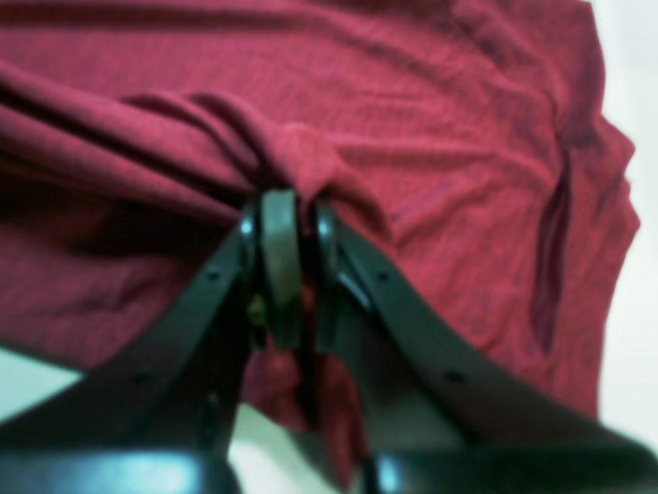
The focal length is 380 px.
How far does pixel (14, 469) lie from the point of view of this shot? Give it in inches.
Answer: 1.3in
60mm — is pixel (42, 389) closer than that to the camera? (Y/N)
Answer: N
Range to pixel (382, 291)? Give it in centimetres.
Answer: 7.8cm
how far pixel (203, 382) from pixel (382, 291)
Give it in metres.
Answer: 0.038m
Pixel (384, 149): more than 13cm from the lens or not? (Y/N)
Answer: Y
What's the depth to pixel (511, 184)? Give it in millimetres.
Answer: 186mm
